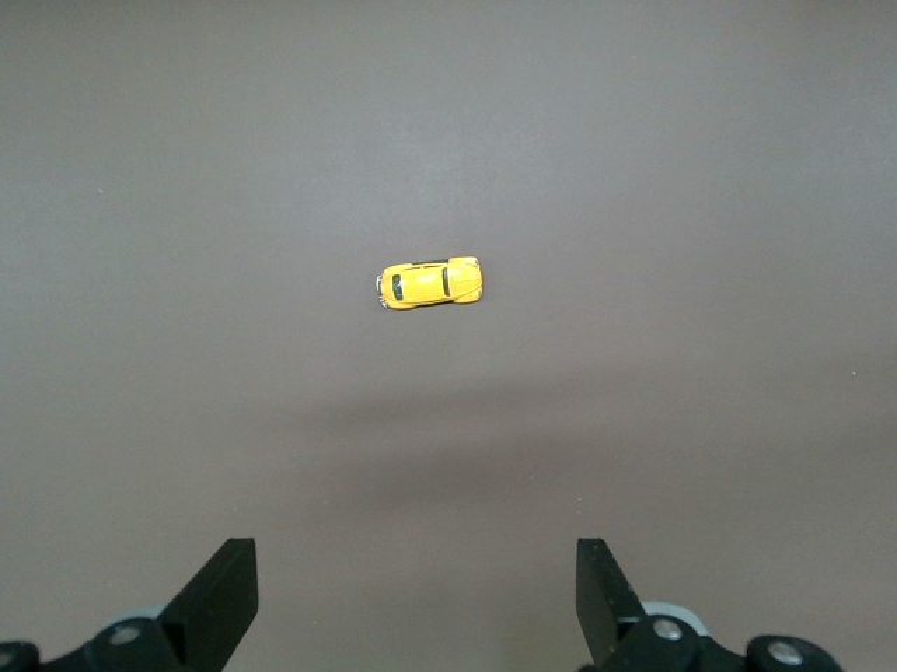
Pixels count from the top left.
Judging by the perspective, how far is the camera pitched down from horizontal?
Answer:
82 degrees
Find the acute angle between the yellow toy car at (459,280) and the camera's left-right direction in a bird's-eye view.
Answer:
6 degrees
